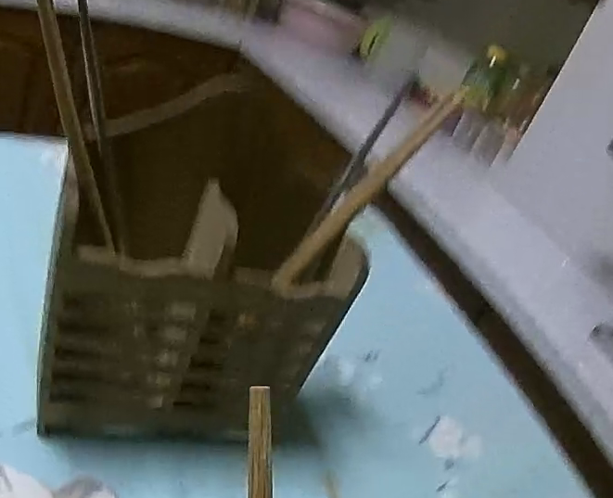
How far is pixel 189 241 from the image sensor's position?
29.9cm

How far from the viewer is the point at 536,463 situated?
17.21 inches

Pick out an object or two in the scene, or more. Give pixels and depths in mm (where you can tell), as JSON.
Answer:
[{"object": "slatted wooden utensil holder", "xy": [187, 343], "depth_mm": 268}, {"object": "wooden chopstick", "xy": [259, 480]}]

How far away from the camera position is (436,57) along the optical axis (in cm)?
153.1

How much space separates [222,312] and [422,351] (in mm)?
286

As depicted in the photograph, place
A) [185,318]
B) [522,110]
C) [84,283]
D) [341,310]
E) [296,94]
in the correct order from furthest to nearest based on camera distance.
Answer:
1. [522,110]
2. [296,94]
3. [341,310]
4. [185,318]
5. [84,283]

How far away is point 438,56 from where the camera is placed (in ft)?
5.01

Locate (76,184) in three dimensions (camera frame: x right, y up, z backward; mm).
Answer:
(-93, 30, -224)

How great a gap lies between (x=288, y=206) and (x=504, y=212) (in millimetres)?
642

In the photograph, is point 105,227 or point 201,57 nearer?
point 105,227

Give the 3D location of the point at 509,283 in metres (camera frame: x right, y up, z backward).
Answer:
(0.223, -0.030, -0.604)

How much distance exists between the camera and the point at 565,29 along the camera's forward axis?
119.1 centimetres

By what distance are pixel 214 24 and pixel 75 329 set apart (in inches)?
49.41

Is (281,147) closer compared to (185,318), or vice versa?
(185,318)

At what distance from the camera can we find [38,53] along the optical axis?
3.617ft

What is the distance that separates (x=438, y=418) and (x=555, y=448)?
14.4 centimetres

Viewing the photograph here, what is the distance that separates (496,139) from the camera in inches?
42.75

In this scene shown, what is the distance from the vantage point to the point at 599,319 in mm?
673
